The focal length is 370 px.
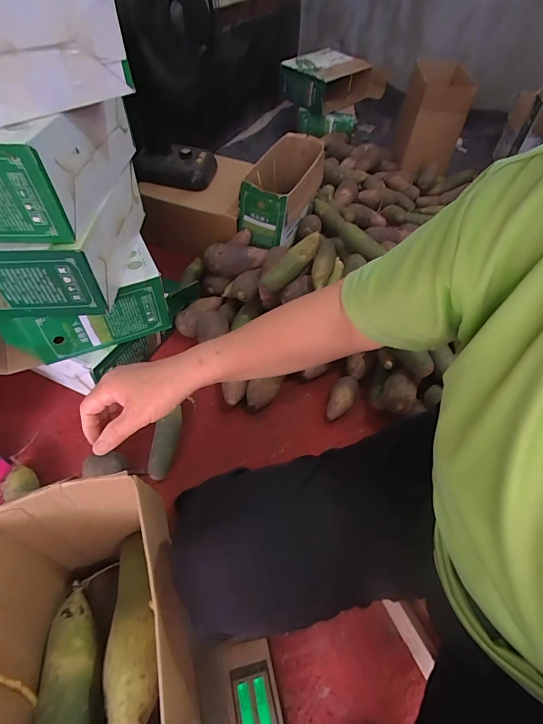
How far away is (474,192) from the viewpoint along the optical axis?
0.256 m

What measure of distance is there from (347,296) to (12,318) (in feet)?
2.030

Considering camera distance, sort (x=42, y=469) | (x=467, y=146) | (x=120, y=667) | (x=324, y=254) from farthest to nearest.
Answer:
1. (x=467, y=146)
2. (x=324, y=254)
3. (x=42, y=469)
4. (x=120, y=667)

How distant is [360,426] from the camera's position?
0.852 metres

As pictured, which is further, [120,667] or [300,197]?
[300,197]

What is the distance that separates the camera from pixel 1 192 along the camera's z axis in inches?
19.71

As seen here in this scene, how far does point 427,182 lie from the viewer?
5.066 feet

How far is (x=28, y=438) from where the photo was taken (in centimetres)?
81.4

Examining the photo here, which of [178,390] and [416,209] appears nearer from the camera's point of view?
[178,390]

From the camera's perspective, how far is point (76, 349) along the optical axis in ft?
2.457

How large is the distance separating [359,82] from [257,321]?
203.7cm

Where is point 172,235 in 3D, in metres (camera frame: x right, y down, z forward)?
(-0.309, -0.394, 1.147)

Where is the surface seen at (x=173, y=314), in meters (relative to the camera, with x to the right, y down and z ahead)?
(-0.254, -0.124, 0.953)

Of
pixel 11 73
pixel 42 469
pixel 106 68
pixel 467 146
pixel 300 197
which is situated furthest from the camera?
pixel 467 146

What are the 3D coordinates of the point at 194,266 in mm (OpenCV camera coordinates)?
(-237, -293, 1134)

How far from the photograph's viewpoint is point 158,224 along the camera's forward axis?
1125 millimetres

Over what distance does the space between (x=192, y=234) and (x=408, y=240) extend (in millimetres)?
950

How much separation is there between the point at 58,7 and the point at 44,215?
26.0 centimetres

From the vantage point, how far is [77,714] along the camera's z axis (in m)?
0.351

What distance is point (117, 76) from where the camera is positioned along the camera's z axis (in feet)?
1.798

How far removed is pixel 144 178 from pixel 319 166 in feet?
1.798

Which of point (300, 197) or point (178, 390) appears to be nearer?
point (178, 390)

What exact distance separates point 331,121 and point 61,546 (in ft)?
6.391
